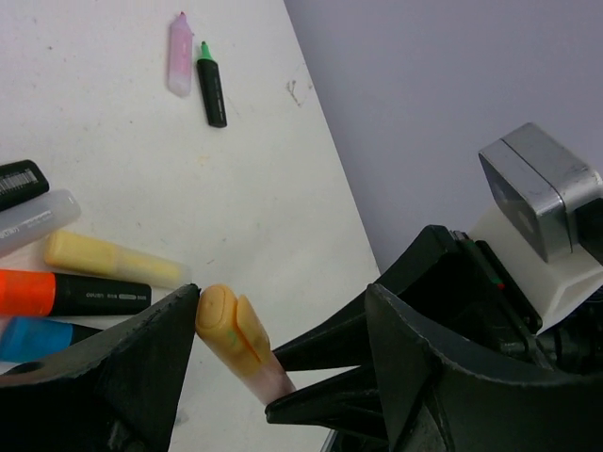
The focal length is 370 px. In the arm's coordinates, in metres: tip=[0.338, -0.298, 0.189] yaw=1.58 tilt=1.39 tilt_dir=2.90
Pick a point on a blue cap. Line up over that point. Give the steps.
Blue cap: pixel (30, 338)
Where the gripper would land: (80, 327)
Error right in the image ≈ -0.027 m
Error up in the image ≈ -0.010 m
Image right, in the arm's axes = (cos(yaw), sin(yaw)) = (cos(1.58), sin(1.58)) = (-0.009, 1.000)
Image up, in the arm's axes = (-sin(yaw), cos(yaw)) = (-1.000, -0.009)
Move = error right · image right + error up · image up = -0.027 · (-0.009, 1.000) + (-0.010) · (-1.000, -0.009) = (0.010, -0.027) m
Goal = tip + move = (0.338, -0.298) + (0.010, -0.027) = (0.348, -0.325) m
Distance to move = √(0.010² + (-0.027)²) = 0.029 m
Lined up before the move (within 0.02 m)? 0.029 ≥ 0.02, so no
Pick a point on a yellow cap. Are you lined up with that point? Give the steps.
Yellow cap: pixel (227, 322)
Where the gripper would land: (80, 327)
Error right in the image ≈ -0.018 m (as if seen from straight overhead; perspective puts the point's pixel right of the landing spot)
Error up in the image ≈ -0.014 m
Image right, in the arm's axes = (cos(yaw), sin(yaw)) = (cos(1.58), sin(1.58)) = (-0.009, 1.000)
Image up, in the arm's axes = (-sin(yaw), cos(yaw)) = (-1.000, -0.009)
Move = error right · image right + error up · image up = -0.018 · (-0.009, 1.000) + (-0.014) · (-1.000, -0.009) = (0.014, -0.018) m
Goal = tip + move = (0.338, -0.298) + (0.014, -0.018) = (0.352, -0.316) m
Distance to move = √(0.014² + (-0.018)²) = 0.023 m
Lined up (within 0.02 m)? 0.023 ≥ 0.02, so no
